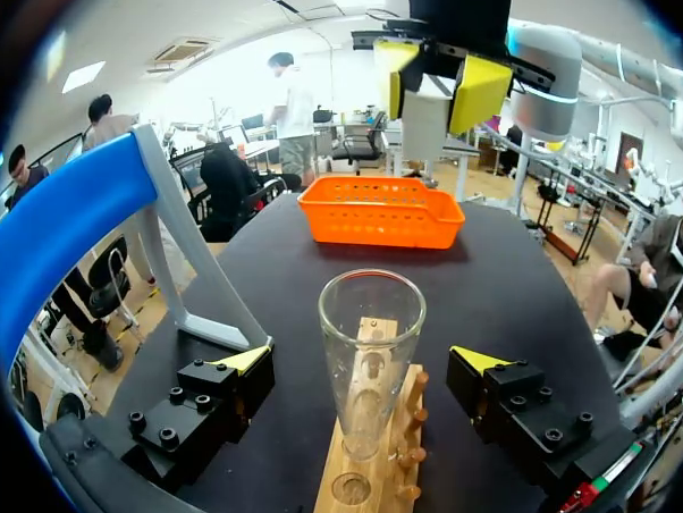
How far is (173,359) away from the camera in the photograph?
0.830 feet

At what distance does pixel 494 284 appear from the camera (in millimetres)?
334

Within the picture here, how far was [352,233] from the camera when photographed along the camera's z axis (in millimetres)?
430

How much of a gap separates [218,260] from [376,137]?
2.453 metres

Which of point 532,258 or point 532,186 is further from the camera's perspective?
point 532,186

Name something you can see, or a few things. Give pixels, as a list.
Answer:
- test tube [370,342]

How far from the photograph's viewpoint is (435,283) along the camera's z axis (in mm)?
350

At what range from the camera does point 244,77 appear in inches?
147.55

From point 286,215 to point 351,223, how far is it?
231 mm

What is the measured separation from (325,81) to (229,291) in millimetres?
5297

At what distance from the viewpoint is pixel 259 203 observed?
118.5cm

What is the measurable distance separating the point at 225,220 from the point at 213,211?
0.133 metres

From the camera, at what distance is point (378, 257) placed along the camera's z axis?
1.357 feet

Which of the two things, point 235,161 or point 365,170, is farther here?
point 365,170

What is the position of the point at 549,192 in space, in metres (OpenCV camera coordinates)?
(2.510, -0.815, 2.044)

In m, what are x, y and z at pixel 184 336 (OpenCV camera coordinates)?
(-0.232, 0.114, 0.285)

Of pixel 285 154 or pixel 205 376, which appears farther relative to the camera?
pixel 285 154

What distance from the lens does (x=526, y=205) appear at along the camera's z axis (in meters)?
2.496
